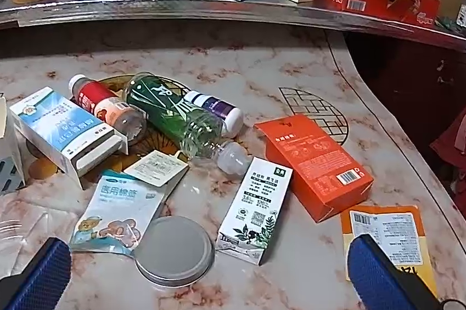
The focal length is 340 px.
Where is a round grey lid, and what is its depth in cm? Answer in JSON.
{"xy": [175, 251], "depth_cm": 34.7}
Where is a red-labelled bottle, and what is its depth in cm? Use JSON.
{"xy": [104, 108], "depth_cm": 47.5}
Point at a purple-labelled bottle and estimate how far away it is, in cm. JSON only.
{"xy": [217, 110], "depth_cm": 49.0}
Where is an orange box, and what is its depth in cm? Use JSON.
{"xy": [313, 165], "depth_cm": 42.2}
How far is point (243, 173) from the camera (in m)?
0.423
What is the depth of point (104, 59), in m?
0.685
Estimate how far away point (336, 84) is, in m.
0.678
